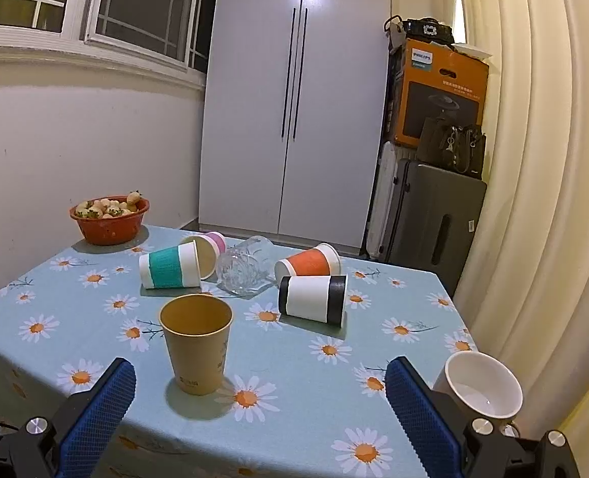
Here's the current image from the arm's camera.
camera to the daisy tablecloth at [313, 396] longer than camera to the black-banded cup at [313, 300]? nope
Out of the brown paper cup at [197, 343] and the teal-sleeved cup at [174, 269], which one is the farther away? the teal-sleeved cup
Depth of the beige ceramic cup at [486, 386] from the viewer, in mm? approximately 282 mm
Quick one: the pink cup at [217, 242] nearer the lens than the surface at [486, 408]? nope
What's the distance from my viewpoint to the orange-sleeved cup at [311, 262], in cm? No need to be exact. approximately 50 cm
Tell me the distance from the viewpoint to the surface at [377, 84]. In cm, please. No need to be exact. approximately 153 cm
